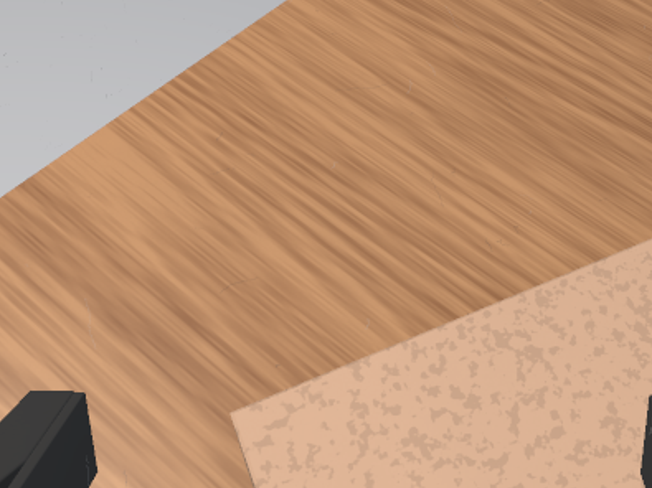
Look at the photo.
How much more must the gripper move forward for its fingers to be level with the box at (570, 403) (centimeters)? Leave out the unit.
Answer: 5.9
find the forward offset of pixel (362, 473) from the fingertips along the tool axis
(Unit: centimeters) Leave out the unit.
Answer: 4.1
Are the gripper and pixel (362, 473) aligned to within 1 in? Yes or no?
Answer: no
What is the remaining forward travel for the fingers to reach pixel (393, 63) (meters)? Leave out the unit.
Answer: 0.212
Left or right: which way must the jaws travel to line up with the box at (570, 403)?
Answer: right
